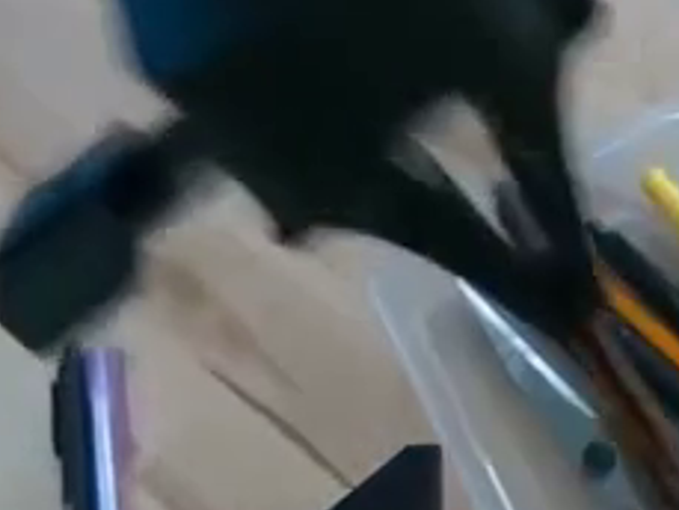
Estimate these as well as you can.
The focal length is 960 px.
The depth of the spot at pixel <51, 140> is 0.429 meters.
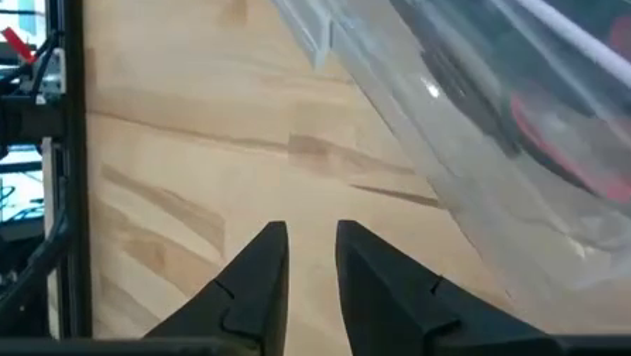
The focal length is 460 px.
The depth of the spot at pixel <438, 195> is 0.218 meters.
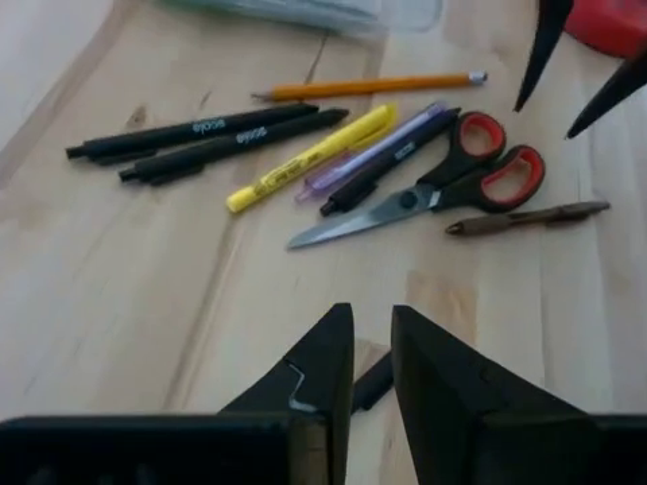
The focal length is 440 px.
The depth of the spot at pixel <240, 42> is 0.299 meters.
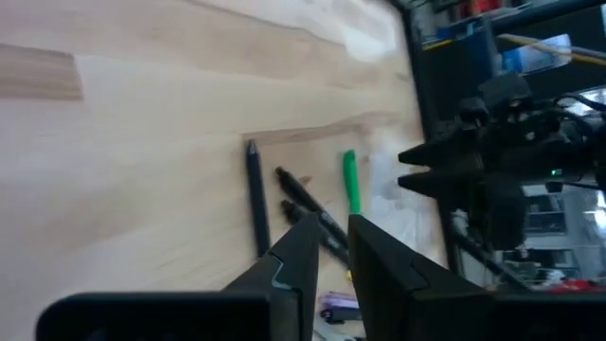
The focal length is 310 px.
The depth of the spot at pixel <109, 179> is 0.149 meters.
